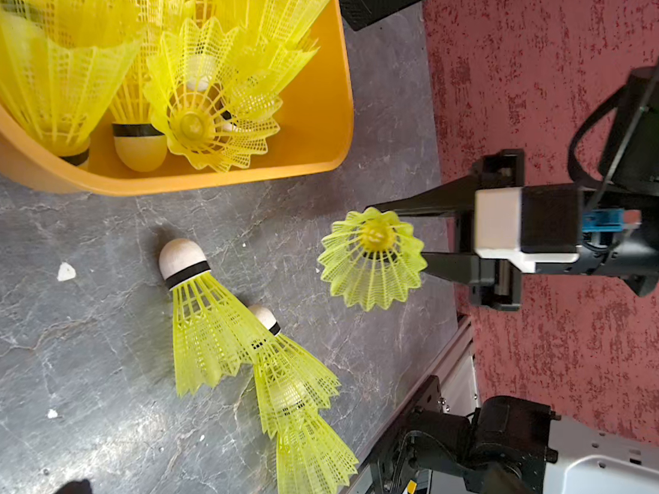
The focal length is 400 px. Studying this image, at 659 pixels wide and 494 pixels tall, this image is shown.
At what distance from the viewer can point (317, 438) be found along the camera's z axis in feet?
0.945

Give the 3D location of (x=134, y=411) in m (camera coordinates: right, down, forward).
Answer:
(-0.109, 0.086, 0.212)

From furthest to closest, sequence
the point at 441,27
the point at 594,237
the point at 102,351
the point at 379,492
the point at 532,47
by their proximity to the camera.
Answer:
the point at 441,27 > the point at 532,47 > the point at 379,492 > the point at 594,237 > the point at 102,351

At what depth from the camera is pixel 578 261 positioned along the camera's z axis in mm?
308

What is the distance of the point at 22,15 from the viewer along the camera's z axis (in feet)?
0.512

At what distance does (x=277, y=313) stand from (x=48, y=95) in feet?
0.718

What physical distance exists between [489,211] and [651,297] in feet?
1.885

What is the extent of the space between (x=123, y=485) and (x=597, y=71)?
0.733 m

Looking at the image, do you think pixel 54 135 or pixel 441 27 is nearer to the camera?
pixel 54 135

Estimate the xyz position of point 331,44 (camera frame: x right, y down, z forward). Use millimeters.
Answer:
(0, -139, 308)

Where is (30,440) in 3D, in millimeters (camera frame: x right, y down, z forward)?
(-137, 83, 168)

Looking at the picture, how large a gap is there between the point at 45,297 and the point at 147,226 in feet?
0.217

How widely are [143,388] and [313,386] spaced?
11.7 cm

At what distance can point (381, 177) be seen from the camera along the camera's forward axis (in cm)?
50.3

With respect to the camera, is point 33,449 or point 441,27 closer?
point 33,449

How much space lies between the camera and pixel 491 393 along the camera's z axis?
2.557 ft

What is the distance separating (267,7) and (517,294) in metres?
0.232

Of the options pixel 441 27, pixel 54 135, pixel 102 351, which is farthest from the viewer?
pixel 441 27

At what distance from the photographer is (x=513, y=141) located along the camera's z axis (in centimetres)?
69.2

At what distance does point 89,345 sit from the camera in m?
0.194

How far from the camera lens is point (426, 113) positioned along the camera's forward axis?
0.646m

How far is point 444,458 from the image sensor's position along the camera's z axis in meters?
0.452

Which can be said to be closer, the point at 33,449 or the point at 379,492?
the point at 33,449
